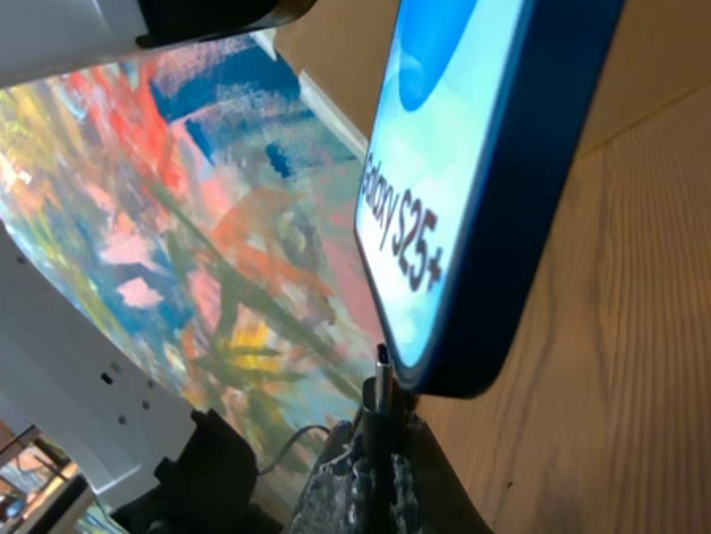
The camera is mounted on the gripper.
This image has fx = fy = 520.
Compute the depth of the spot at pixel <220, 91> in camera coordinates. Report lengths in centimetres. 85.9 centimetres
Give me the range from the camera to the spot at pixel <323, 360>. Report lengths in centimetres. 118.0 centimetres
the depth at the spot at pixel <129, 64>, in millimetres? 899 millimetres
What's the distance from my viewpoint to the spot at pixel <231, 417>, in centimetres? 150.5 centimetres
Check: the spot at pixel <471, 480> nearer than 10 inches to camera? no
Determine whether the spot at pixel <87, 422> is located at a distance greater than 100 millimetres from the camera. yes
